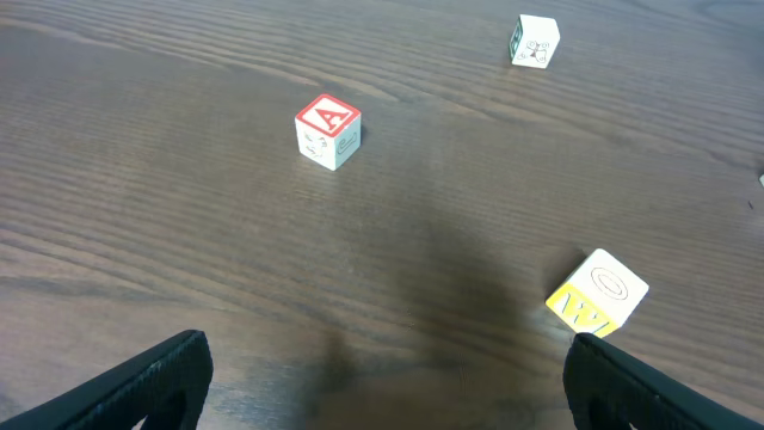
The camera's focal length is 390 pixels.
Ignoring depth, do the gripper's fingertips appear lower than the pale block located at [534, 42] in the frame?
yes
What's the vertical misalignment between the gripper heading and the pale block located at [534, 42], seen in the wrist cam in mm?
up 61
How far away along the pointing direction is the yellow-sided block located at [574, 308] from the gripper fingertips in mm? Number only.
83
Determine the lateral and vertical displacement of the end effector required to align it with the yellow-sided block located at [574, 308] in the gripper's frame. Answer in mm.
right 95 / down 55
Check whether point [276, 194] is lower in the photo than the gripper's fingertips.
no
